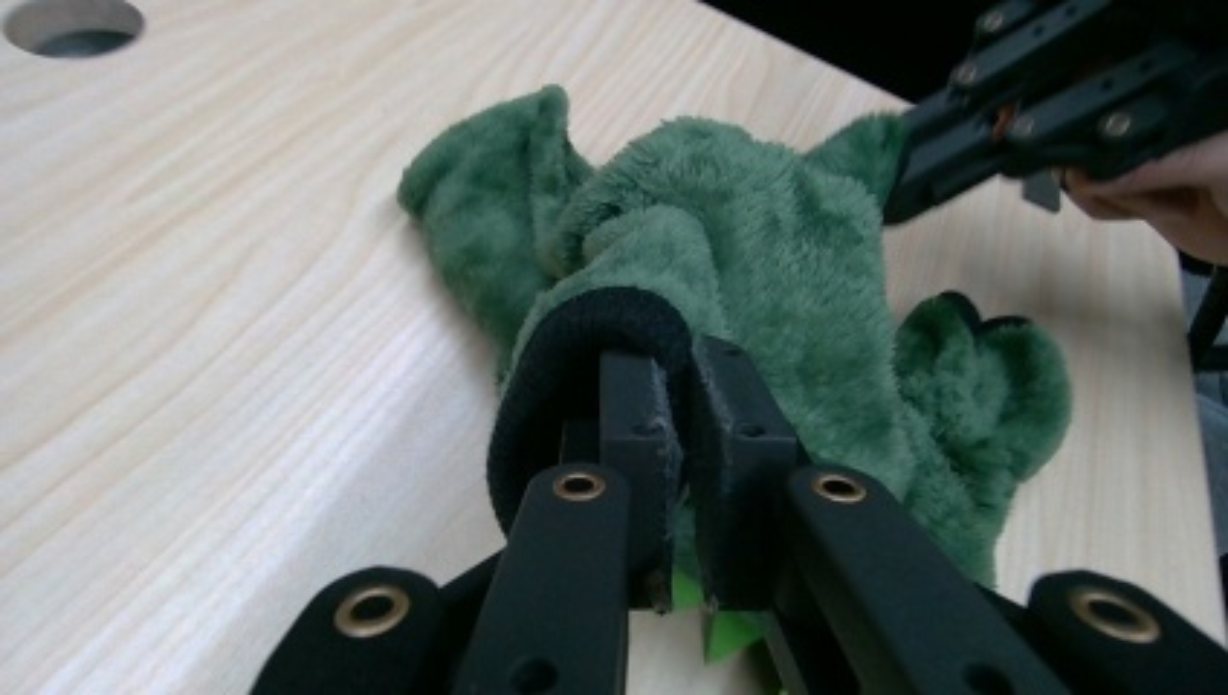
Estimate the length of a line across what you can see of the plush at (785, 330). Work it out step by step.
Physical span ≈ 23.3 cm
Edge pixels: (447, 288), (1064, 365)
Span in pixels = √((1064 − 447)² + (365 − 288)²) = 622 px
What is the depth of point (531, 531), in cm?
6.2
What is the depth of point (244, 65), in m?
0.280
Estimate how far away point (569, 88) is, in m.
0.319
